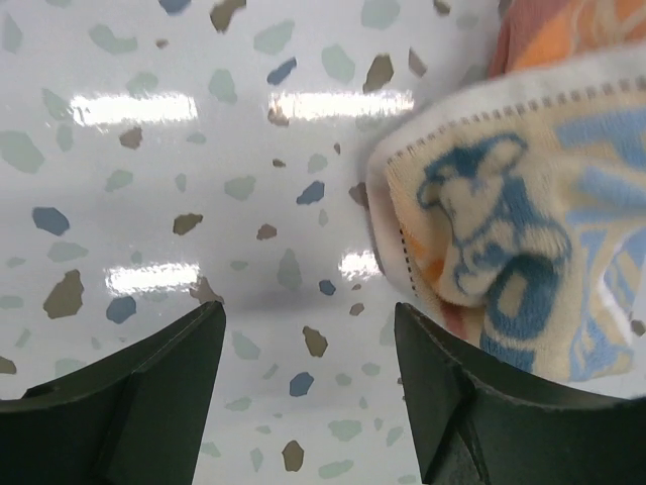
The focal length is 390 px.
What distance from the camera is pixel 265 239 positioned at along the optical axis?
196 mm

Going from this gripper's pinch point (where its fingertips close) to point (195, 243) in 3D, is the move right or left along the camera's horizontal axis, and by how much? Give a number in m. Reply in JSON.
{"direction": "left", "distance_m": 0.057}

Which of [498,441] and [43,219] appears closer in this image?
[498,441]

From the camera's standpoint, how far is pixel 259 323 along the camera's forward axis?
20.4 centimetres

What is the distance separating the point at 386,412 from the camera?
0.746ft

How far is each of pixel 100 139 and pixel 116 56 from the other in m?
0.037

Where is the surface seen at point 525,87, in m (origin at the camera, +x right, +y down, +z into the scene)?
(0.076, -0.062, 0.152)

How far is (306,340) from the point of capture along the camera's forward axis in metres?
0.210

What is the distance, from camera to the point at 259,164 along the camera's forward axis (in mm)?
188

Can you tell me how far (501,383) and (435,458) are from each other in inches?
1.40

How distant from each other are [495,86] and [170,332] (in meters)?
0.149

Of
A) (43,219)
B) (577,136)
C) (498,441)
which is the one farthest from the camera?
(43,219)

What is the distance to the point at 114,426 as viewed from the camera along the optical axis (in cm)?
7.2

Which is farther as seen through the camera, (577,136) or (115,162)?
(115,162)

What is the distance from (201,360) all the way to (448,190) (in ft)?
0.373

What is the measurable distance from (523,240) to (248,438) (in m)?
0.175

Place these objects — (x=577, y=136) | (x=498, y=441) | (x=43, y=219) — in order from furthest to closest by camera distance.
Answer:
(x=43, y=219), (x=577, y=136), (x=498, y=441)

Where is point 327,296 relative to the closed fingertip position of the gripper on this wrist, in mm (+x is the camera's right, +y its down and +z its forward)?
(7, 2, 59)

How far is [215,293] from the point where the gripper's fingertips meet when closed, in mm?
69

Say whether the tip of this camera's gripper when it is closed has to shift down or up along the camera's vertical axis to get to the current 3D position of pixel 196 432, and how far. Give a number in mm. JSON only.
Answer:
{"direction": "down", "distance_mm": 32}

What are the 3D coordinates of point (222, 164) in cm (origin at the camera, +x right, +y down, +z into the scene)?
(-5.0, -3.8, 18.5)

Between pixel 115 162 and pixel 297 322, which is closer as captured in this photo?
pixel 115 162

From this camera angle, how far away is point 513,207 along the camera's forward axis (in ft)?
0.458

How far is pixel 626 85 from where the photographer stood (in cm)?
13.9

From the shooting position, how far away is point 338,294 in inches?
8.19

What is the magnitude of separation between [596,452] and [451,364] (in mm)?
43

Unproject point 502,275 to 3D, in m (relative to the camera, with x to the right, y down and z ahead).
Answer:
(0.068, 0.012, 0.154)
